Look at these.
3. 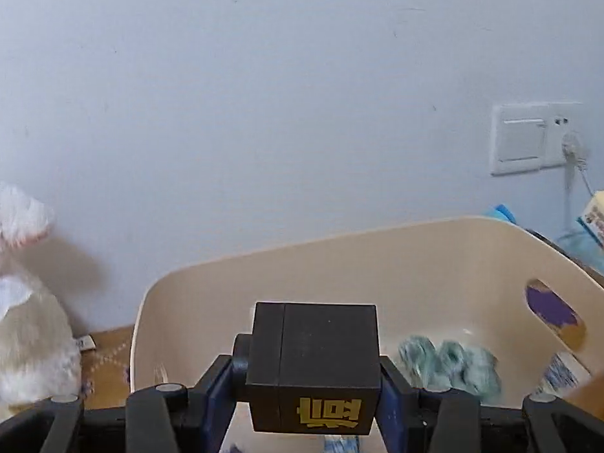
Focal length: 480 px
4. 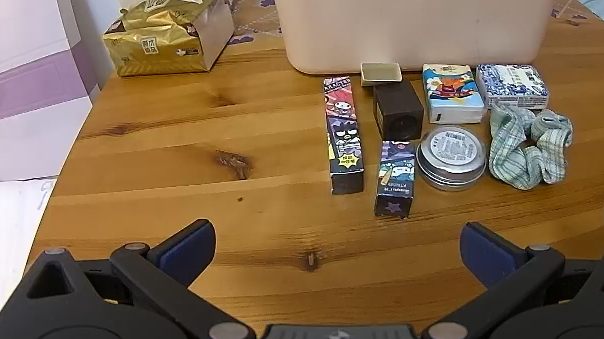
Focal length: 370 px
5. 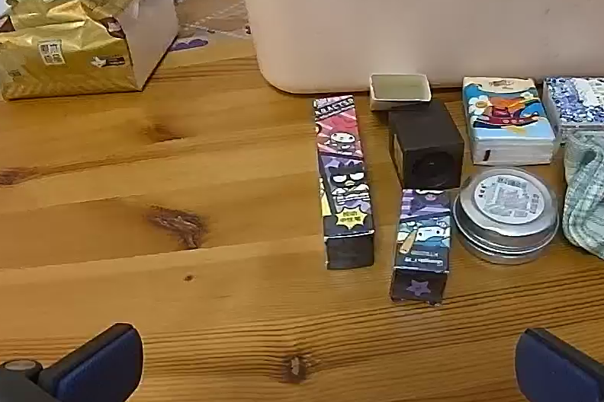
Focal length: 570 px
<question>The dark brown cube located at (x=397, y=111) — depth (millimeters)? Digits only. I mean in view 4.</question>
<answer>283</answer>
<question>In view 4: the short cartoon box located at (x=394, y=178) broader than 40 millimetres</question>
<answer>No</answer>
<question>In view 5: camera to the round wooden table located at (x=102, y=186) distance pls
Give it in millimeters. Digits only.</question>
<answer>330</answer>
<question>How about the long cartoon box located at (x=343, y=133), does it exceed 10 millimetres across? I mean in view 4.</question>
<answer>Yes</answer>
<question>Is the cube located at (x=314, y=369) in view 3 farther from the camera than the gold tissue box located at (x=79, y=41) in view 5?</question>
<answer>No</answer>
